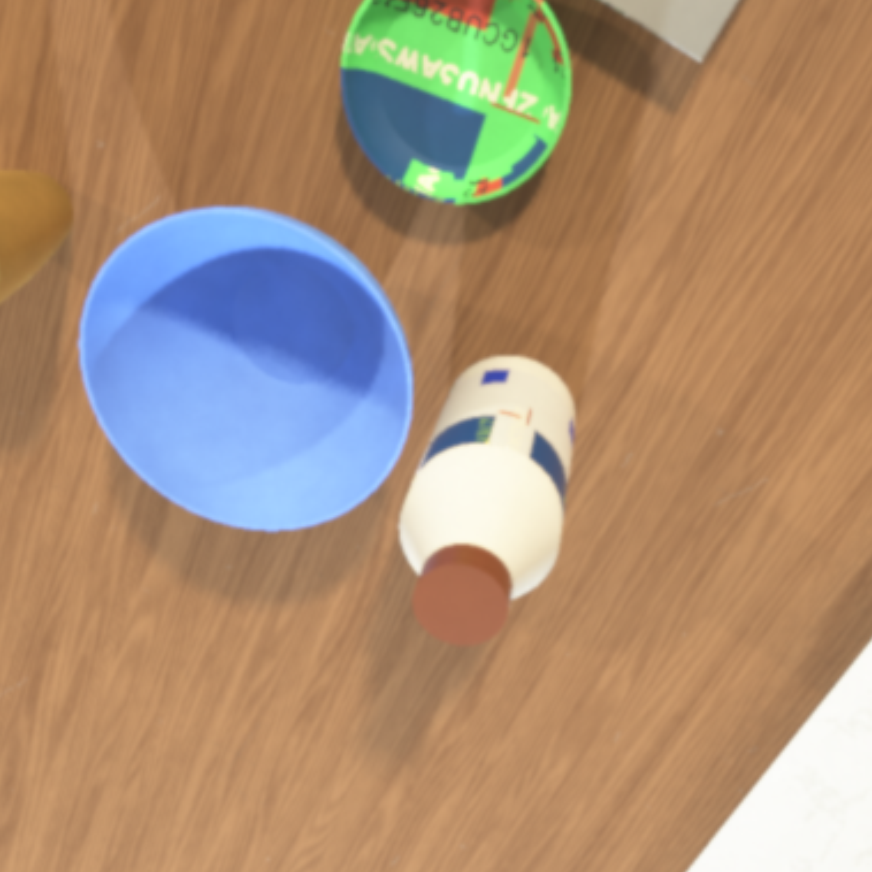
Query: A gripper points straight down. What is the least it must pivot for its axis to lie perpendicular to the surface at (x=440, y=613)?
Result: 0°.
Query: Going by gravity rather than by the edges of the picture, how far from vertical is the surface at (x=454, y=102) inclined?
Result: 90°.
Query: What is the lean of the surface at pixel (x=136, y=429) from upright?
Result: 17°.
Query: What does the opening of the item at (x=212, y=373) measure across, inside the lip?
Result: 4.8 inches.
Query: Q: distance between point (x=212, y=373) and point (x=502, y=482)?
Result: 6.2 inches.
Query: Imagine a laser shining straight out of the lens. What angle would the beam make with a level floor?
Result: 63°.
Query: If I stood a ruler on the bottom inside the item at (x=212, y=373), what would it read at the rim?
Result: 2.4 inches.
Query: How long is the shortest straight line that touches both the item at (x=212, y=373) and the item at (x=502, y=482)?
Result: 0.3 inches.
